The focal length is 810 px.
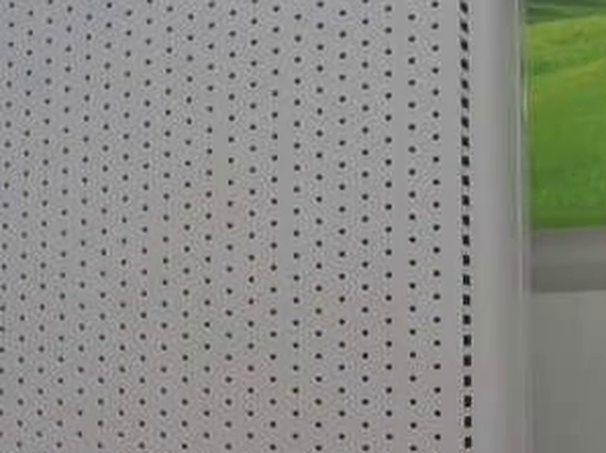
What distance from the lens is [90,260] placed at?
2.129ft

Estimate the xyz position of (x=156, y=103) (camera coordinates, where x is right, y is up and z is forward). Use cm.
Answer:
(-10.8, 9.1, 65.3)

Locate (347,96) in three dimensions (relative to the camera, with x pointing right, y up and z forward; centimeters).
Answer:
(3.4, 9.2, 60.0)

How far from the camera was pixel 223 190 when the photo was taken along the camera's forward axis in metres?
0.62

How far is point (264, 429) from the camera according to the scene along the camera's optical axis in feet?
1.89

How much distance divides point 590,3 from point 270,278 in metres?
0.72

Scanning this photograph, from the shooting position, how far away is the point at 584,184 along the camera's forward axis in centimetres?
103.8

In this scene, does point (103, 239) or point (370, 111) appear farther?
point (103, 239)

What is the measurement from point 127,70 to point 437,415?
0.36m

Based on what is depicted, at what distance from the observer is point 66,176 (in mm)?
669

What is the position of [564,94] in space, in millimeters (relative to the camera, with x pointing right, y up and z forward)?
(349, 177, 1069)

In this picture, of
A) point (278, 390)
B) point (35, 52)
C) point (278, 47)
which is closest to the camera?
point (278, 390)

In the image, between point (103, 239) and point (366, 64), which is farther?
point (103, 239)

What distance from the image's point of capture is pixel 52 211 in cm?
66.8

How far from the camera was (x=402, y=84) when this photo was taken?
587 millimetres

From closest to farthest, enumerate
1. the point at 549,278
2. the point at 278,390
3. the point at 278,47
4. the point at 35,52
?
the point at 278,390
the point at 278,47
the point at 35,52
the point at 549,278

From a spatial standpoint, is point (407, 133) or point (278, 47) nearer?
point (407, 133)

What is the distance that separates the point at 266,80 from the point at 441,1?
14.0 cm

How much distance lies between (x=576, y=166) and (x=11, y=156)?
27.01 inches

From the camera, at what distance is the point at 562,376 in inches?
39.45

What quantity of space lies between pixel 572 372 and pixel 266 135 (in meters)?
0.59

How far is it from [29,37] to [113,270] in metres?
0.20

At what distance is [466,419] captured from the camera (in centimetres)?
53.6
